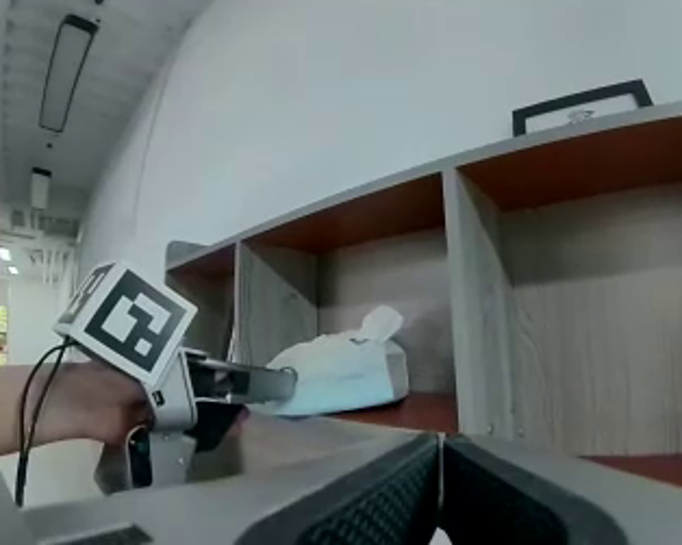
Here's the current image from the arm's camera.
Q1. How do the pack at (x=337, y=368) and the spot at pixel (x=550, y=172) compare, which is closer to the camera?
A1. The spot at pixel (x=550, y=172).

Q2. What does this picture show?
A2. A hand-held gripper with a black-and-white marker cube reaches toward a pack of tissues in a wooden shelf unit, with another gripper's dark jaws in the foreground.

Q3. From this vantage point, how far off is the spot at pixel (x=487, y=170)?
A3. 0.233 m.

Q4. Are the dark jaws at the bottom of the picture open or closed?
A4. Closed, or nearly so

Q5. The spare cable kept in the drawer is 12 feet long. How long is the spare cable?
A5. The spare cable is 12 feet long.

